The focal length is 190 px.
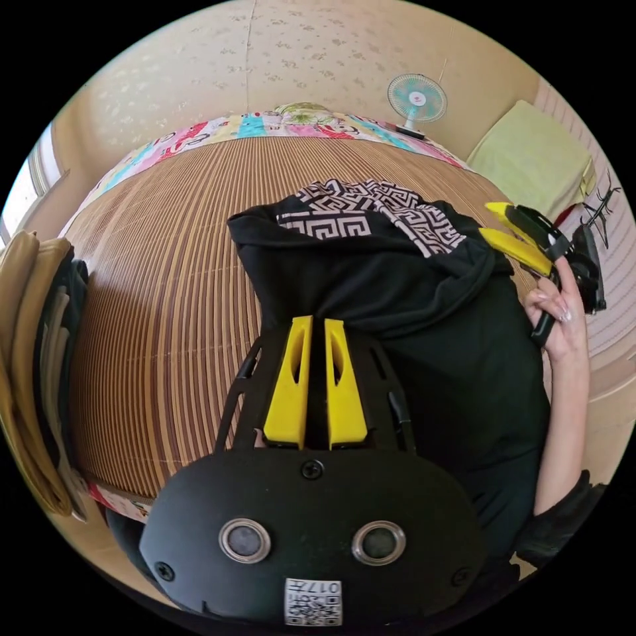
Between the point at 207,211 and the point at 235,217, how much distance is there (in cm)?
10.5

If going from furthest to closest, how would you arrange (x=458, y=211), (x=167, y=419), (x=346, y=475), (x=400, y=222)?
(x=458, y=211) > (x=400, y=222) > (x=167, y=419) > (x=346, y=475)

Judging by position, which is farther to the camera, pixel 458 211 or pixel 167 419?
pixel 458 211

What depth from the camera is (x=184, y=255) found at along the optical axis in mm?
209

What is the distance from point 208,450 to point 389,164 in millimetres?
729

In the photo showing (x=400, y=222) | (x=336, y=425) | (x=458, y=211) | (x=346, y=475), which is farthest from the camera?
(x=458, y=211)

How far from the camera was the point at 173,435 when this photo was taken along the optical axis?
0.417 ft

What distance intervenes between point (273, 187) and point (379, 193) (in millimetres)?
200

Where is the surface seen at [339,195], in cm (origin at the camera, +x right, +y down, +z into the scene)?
(3.3, -22.2, 27.5)

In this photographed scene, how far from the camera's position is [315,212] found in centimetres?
23.8

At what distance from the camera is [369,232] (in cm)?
23.2

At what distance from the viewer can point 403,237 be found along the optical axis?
0.748 ft

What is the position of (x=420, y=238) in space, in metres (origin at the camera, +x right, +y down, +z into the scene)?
(0.135, -0.116, 0.217)

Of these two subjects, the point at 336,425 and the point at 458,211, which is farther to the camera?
the point at 458,211

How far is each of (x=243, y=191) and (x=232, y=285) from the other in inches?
8.79

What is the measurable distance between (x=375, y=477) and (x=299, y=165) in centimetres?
52.8

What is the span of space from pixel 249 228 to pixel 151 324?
0.537 feet

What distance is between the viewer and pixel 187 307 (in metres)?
0.180

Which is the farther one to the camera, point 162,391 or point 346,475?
point 162,391

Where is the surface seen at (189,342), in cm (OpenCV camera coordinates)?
(-13.6, 1.8, 16.6)

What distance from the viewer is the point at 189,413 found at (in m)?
0.140

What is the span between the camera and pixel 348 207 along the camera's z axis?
0.856 ft

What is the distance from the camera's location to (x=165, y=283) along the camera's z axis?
0.618ft
